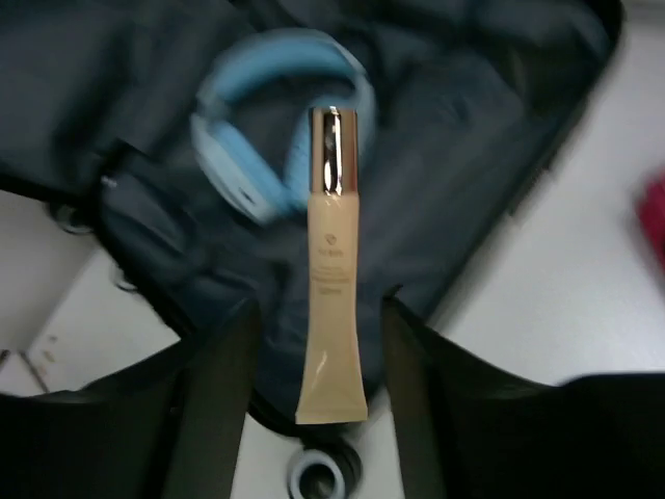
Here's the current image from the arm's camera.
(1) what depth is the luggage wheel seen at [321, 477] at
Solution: around 32.6 centimeters
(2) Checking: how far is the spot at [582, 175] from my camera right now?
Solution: around 35.8 centimeters
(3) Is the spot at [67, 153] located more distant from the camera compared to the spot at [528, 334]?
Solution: yes
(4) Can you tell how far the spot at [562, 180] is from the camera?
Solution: around 36.3 centimeters
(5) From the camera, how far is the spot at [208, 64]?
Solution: around 48.8 centimeters
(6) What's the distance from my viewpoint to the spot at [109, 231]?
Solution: around 43.5 centimeters
